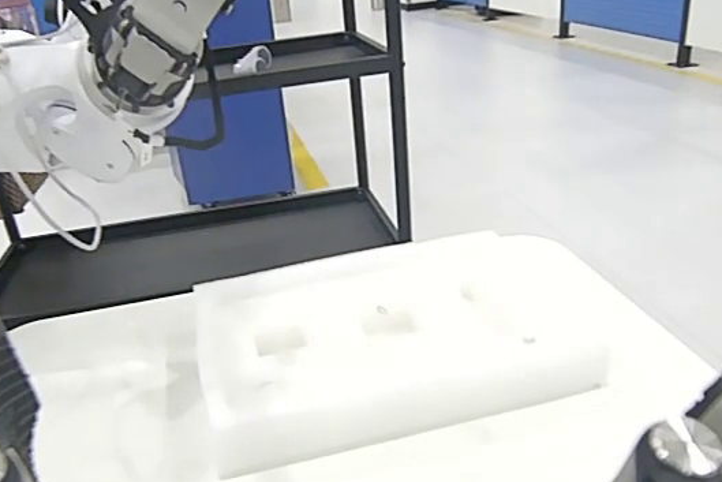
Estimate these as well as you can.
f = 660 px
Looking at the picture, would you say the moulded white foam tray at pixel (388, 343) is left or right of the black shelf cart?

Right

quick depth q: does the moulded white foam tray at pixel (388, 343) need to go farther from the cam or closer to the cam to get to the black shelf cart?

Farther

To reach the moulded white foam tray at pixel (388, 343) in this image, which way should the black shelf cart go vertically?

Down

